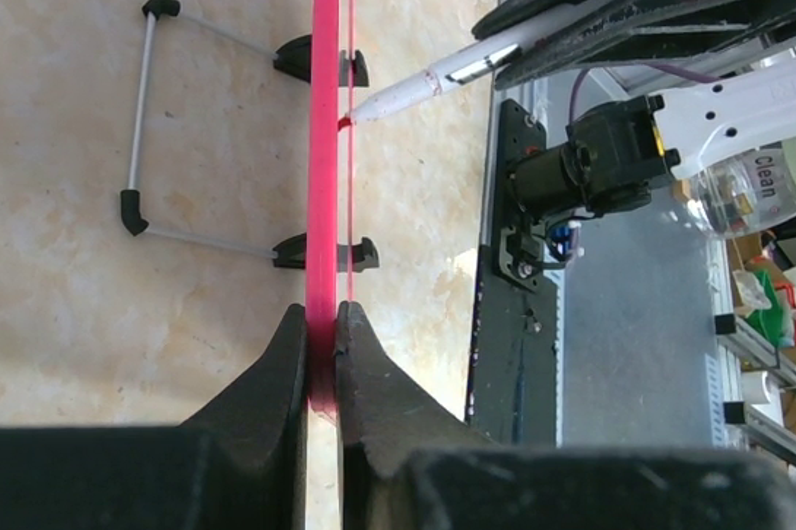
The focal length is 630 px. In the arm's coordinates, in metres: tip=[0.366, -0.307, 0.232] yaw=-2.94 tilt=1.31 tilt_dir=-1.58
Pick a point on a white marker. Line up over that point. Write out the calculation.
White marker: at (468, 64)
Spot straight below the gripper: (63, 402)
Error right in the image ≈ 0.042 m
Error up in the image ≈ 0.081 m
Image right, in the arm's axes = (cos(yaw), sin(yaw)) = (cos(-2.94), sin(-2.94)) = (-0.980, -0.200)
Image up, in the arm's axes = (-sin(yaw), cos(yaw)) = (0.200, -0.980)
Move = error right * image right + error up * image up = 0.042 * (-0.980, -0.200) + 0.081 * (0.200, -0.980) = (-0.025, -0.088) m
New position = tip + move = (0.366, -0.307) + (-0.025, -0.088) = (0.341, -0.395) m
Length of the move = sqrt((-0.025)^2 + (-0.088)^2) = 0.091 m
Already lined up (within 0.02 m)? 0.091 >= 0.02, so no
